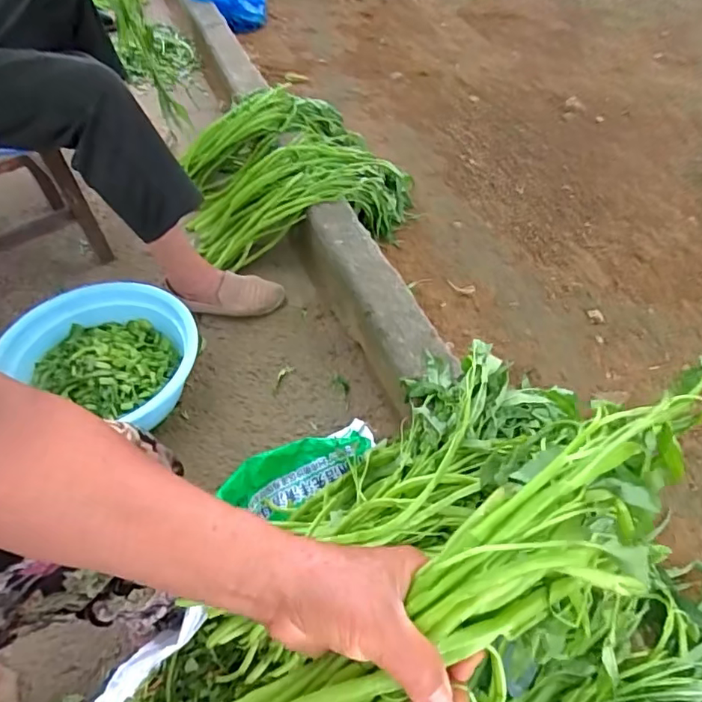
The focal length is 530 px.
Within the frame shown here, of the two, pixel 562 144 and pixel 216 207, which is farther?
pixel 562 144

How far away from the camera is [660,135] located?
4.754ft

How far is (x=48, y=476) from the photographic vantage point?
11.19 inches

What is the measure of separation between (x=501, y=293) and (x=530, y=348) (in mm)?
161

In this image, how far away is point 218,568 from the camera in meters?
0.28

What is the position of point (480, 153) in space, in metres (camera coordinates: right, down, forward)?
(0.334, -0.511, 1.378)

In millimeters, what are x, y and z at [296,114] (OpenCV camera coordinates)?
(-122, -533, 1197)

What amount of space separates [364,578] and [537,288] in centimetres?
90.2

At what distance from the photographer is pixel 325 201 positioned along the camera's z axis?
104.5 centimetres

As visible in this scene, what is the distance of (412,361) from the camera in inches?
30.72

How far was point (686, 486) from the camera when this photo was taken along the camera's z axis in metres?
0.76

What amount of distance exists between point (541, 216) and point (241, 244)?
2.223 feet

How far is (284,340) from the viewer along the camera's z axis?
3.259 ft

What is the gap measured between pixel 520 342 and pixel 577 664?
54.9 centimetres

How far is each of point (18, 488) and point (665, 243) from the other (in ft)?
4.12

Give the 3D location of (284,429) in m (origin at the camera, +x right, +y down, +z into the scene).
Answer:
(-0.108, 0.128, 0.865)

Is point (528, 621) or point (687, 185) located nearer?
point (528, 621)

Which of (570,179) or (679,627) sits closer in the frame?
(679,627)

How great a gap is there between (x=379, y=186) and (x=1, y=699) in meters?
1.01

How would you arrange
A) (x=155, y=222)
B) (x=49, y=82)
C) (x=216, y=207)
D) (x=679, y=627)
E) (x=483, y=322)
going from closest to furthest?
(x=679, y=627) < (x=49, y=82) < (x=155, y=222) < (x=483, y=322) < (x=216, y=207)

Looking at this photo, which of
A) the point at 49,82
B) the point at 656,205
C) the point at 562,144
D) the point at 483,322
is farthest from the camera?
the point at 562,144

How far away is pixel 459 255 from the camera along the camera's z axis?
114.5 centimetres

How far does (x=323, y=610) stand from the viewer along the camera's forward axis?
0.27 m
